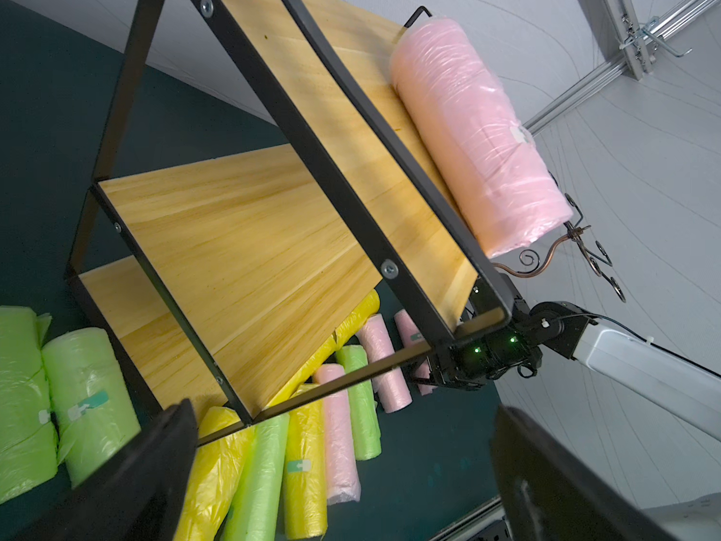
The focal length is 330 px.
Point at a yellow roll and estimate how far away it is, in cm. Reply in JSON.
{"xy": [219, 461], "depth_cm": 30.8}
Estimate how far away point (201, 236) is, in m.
0.27
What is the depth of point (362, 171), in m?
0.14
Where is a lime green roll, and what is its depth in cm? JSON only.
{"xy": [97, 421], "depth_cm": 27.0}
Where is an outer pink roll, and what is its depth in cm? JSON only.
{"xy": [512, 203], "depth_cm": 16.2}
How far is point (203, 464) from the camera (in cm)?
30.3
